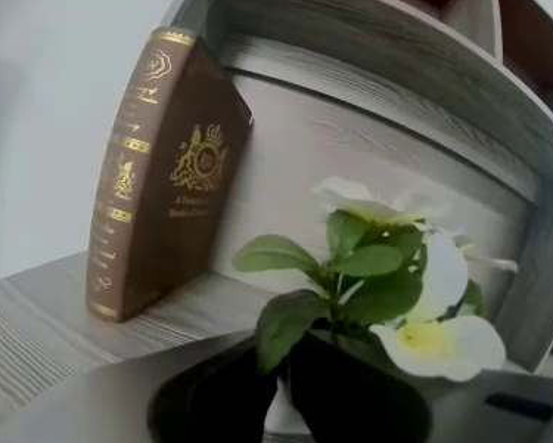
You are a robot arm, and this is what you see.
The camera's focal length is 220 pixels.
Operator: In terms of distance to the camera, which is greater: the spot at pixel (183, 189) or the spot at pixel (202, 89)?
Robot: the spot at pixel (183, 189)
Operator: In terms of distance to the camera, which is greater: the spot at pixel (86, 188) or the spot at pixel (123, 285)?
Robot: the spot at pixel (86, 188)
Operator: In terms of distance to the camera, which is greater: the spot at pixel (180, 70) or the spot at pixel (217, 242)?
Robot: the spot at pixel (217, 242)
